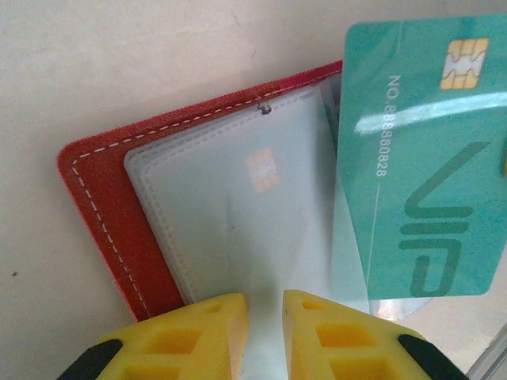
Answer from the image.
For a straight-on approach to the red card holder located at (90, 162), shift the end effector 0.037 meters left and 0.048 meters up.
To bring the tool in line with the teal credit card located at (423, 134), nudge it right.
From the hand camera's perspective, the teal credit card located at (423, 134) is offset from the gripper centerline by 0.050 meters up.
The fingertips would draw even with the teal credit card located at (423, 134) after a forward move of 0.009 meters.
